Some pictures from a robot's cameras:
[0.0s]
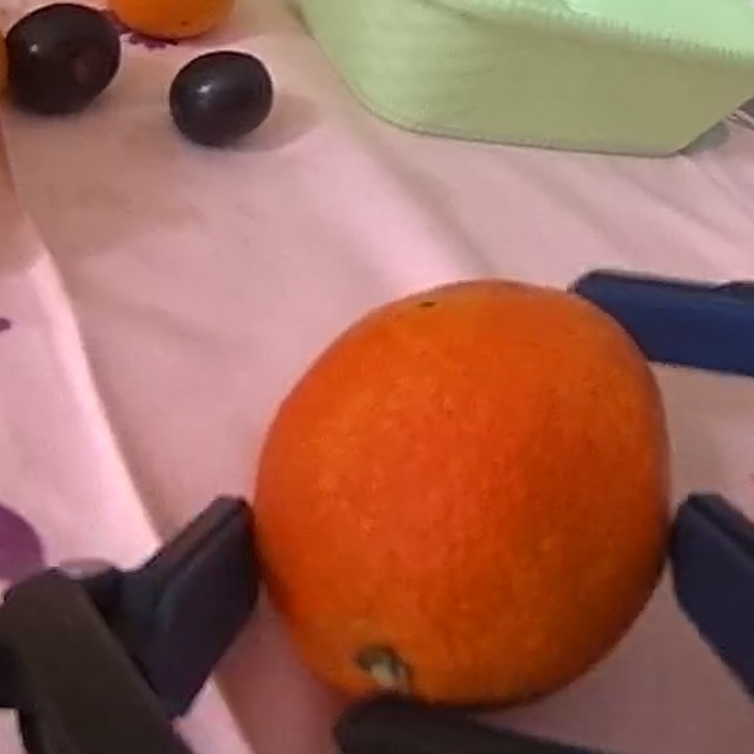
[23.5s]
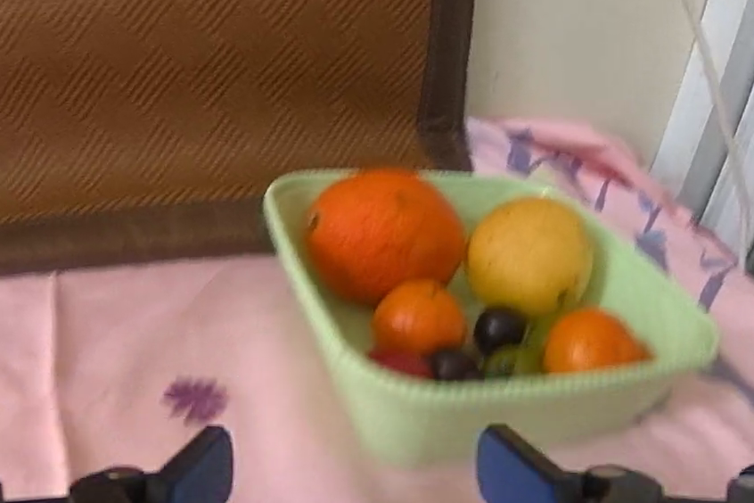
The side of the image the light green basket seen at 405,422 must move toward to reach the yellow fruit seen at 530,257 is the right.
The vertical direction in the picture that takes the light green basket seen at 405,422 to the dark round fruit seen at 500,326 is up.
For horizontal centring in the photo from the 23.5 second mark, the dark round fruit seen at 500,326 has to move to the left.
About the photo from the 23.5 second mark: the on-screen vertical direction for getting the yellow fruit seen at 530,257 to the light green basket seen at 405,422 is down
